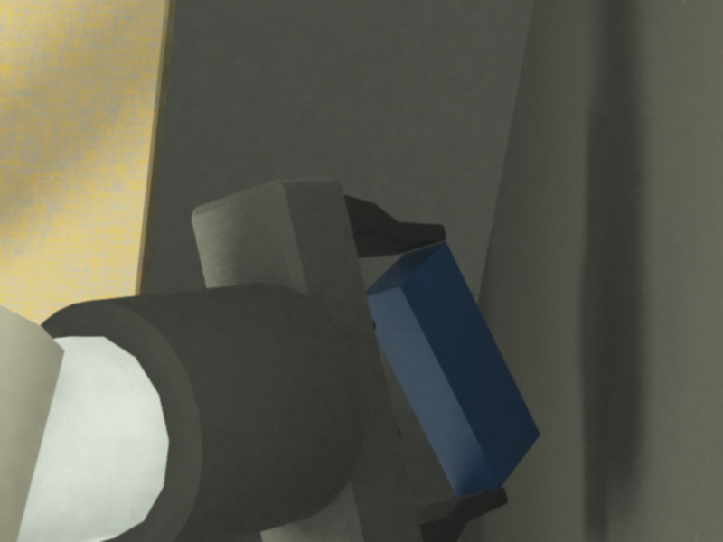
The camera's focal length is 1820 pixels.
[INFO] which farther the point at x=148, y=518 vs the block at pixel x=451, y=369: the block at pixel x=451, y=369
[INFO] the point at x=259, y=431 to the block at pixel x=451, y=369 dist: 5.3in
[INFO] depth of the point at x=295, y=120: 65.4in
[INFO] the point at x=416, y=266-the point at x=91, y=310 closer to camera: the point at x=91, y=310
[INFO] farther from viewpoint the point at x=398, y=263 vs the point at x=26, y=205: the point at x=26, y=205
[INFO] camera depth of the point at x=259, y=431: 18.9in
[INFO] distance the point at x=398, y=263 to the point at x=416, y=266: 0.6in
